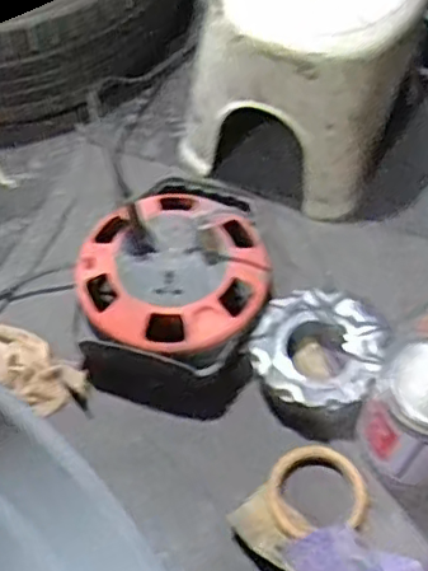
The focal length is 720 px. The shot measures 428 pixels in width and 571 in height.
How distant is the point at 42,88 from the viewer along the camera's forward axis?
2.991 ft

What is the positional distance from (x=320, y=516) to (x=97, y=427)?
0.240 meters

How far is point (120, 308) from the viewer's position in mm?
722

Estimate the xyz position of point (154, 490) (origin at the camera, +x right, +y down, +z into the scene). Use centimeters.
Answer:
(-5.9, 20.2, 71.2)

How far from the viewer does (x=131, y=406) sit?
75.0 cm

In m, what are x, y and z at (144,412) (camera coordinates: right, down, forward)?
(-0.072, 0.132, 0.746)

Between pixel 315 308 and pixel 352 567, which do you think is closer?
pixel 352 567

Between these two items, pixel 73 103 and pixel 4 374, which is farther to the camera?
pixel 73 103

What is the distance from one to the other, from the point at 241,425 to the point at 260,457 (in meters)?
0.038

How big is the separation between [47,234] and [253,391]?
316 millimetres

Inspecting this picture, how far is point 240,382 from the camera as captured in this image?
2.466 ft

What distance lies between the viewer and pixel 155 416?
74.3cm

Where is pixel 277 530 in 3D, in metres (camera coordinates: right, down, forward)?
(0.059, 0.228, 0.670)

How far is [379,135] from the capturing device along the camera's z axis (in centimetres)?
82.9

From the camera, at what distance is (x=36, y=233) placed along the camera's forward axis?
34.10 inches

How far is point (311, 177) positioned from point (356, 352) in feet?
0.722

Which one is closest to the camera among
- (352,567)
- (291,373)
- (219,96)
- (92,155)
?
(352,567)

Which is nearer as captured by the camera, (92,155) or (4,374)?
(4,374)

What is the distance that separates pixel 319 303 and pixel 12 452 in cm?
35.8

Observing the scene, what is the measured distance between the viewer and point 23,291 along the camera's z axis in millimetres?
821

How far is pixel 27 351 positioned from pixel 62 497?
0.240 m

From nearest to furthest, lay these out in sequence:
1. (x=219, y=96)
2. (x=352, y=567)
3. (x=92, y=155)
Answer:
(x=352, y=567)
(x=219, y=96)
(x=92, y=155)

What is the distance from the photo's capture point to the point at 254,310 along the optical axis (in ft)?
2.415
